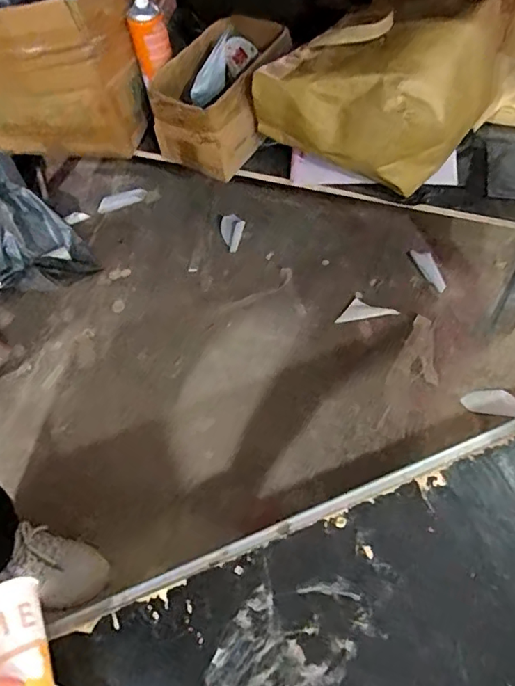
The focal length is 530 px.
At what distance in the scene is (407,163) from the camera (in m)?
0.846

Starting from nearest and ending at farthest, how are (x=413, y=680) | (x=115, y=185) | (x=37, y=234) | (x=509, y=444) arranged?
(x=413, y=680) → (x=509, y=444) → (x=37, y=234) → (x=115, y=185)

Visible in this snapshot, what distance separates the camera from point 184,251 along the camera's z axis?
3.986 feet

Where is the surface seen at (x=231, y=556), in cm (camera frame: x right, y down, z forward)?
(-2.8, 23.4, 59.5)

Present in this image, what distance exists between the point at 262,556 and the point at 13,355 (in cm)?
74.3

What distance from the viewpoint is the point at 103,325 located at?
1116mm

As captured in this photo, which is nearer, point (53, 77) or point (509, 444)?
point (509, 444)

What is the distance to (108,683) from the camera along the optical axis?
21.19 inches

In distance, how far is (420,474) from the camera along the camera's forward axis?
627 mm

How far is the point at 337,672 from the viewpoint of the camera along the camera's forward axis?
526 mm

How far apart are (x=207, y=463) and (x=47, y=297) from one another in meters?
0.537

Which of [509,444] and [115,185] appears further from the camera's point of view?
[115,185]

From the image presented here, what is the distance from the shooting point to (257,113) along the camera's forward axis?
88.3cm

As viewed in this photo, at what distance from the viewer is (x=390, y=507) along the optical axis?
1.998ft

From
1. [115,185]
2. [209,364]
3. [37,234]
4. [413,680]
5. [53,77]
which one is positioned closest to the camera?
[413,680]

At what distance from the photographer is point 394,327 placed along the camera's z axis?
1057 millimetres

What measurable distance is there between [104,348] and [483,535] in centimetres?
77.8

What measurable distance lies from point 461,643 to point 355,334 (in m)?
0.616

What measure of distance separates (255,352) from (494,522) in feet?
1.903

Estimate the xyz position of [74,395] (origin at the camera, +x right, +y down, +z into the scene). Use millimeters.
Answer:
(-357, 101, 1041)

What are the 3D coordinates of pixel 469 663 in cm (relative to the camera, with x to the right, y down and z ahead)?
(20.5, 30.9, 52.8)

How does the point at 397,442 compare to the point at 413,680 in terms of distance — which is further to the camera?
the point at 397,442

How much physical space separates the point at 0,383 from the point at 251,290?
1.775ft
